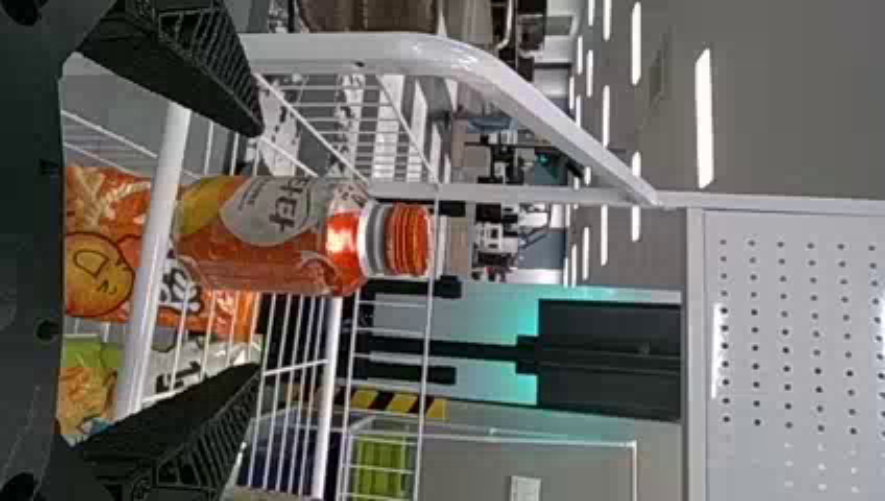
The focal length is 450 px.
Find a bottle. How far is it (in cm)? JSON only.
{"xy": [297, 234], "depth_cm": 21.8}
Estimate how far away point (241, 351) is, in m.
0.480
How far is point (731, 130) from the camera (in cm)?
349.7
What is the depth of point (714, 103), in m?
3.835
